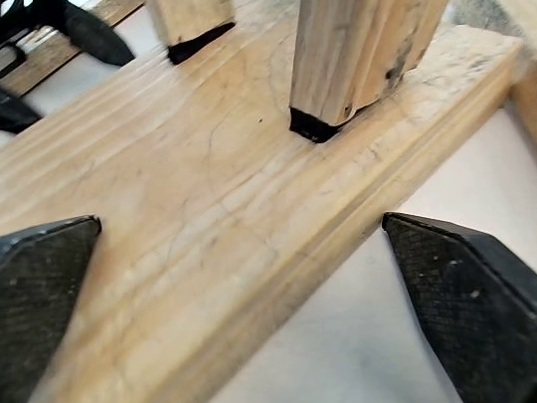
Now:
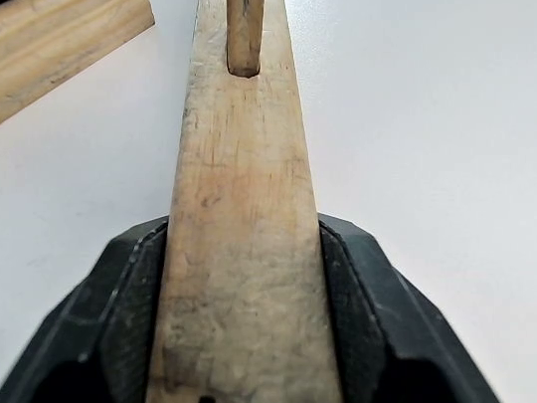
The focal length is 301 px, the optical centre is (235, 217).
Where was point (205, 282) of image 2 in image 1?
out of view
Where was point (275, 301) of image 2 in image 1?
out of view
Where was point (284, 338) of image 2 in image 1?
out of view
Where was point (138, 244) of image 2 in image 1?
on the gripper
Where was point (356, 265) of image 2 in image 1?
on the gripper
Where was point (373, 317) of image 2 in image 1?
on the gripper
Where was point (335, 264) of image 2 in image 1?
on the gripper
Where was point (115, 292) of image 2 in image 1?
on the gripper
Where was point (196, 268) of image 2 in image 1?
out of view
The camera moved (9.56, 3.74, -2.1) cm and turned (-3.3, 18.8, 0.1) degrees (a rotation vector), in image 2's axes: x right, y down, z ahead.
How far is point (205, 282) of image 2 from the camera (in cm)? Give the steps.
In image 1: out of view, so can't triangulate
Depth by eye ≈ 7.3 cm
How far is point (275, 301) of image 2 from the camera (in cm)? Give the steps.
In image 1: out of view, so can't triangulate
Depth by eye ≈ 7.1 cm
